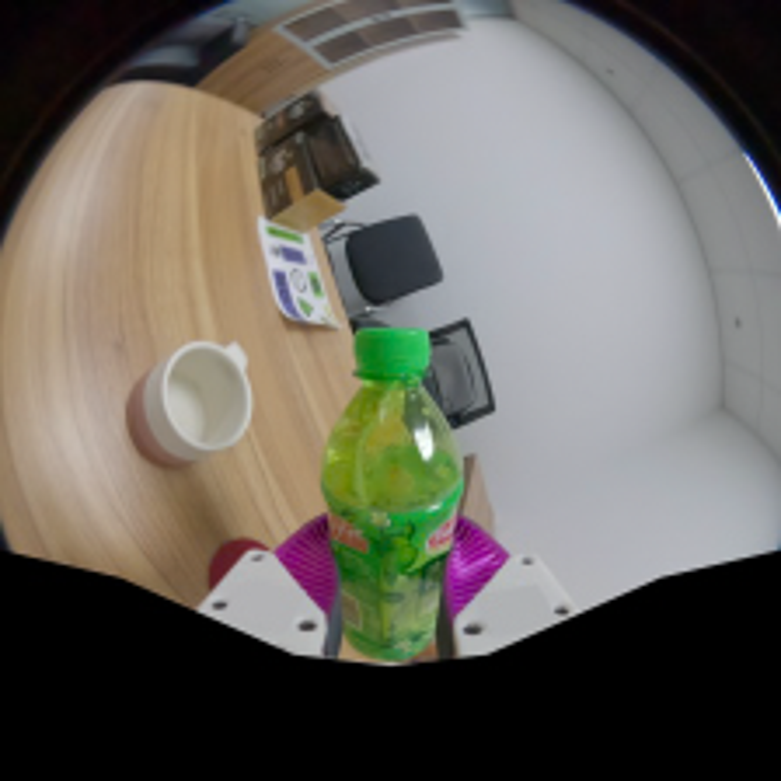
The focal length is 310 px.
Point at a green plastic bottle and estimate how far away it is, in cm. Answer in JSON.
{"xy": [392, 465], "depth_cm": 8.9}
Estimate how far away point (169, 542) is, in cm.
16.4
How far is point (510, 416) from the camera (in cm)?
153.9
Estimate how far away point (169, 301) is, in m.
0.22
